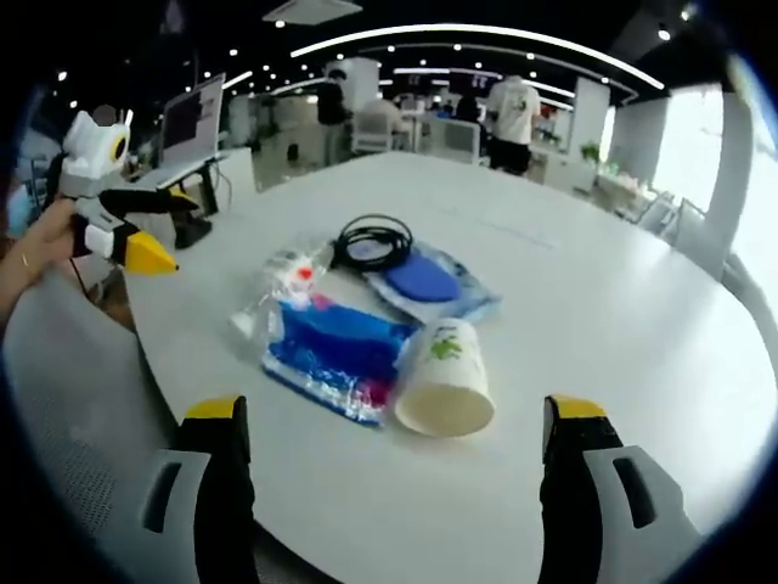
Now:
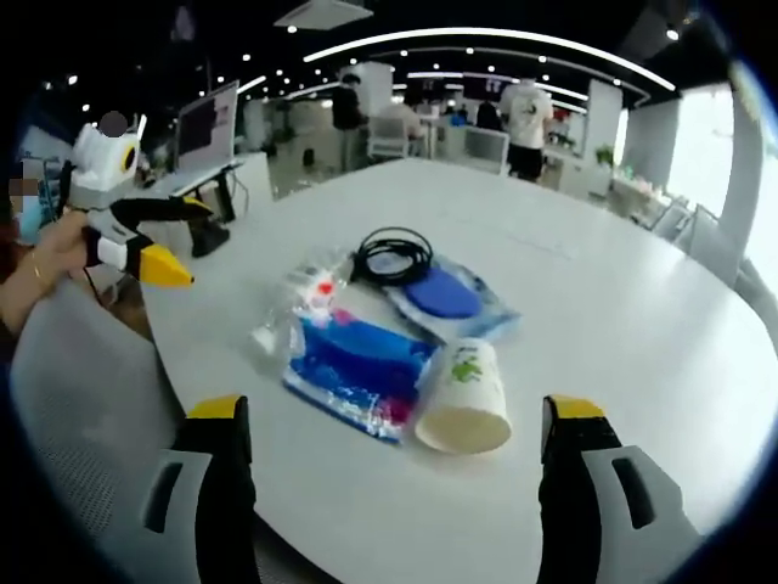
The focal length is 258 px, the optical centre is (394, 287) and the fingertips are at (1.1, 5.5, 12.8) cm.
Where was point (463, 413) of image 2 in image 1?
[443, 390]
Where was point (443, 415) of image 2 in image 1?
[422, 395]
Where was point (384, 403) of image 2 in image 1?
[363, 385]
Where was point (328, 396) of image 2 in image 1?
[307, 379]
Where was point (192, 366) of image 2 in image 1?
[173, 354]
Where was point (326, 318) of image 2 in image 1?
[305, 302]
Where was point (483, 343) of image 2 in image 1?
[463, 323]
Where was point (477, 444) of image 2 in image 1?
[458, 425]
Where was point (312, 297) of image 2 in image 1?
[291, 281]
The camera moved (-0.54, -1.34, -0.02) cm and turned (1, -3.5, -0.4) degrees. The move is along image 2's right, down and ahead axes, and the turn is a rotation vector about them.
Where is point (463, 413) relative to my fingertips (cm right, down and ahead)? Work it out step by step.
Match in image 1: (443, 390)
Lens distortion: too large to triangulate
Depth by eye ≈ 14.7 cm
Right of the camera ≈ 4.4 cm
Down from the camera ≈ 8.1 cm
Offset = (right, down, depth) - fingertips = (4.4, 8.1, 14.7) - (1.1, 5.5, 12.8) = (3.3, 2.6, 1.9) cm
Between the fingers? no
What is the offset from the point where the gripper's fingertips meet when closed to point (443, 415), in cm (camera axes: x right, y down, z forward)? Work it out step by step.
Match in image 1: (422, 395)
Lens distortion: too large to triangulate
Depth by eye ≈ 15.2 cm
Right of the camera ≈ 3.2 cm
Down from the camera ≈ 8.4 cm
Offset = (right, down, depth) - fingertips = (3.2, 8.4, 15.2) - (1.1, 5.5, 12.8) = (2.1, 2.9, 2.4) cm
Between the fingers? no
